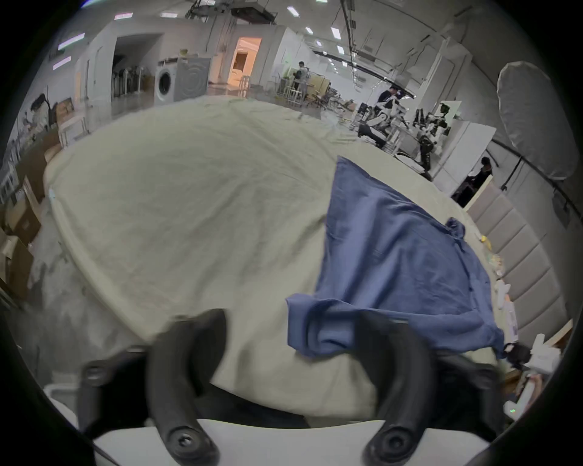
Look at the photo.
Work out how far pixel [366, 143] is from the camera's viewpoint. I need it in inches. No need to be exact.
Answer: Close to 31 in.
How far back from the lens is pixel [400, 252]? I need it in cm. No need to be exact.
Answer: It's 25 cm away.
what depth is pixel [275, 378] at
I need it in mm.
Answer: Roughly 112 mm.
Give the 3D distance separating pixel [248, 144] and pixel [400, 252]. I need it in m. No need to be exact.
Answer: ~0.38 m
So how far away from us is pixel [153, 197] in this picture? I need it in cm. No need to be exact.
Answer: It's 19 cm away.
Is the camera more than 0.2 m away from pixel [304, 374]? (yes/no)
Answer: no
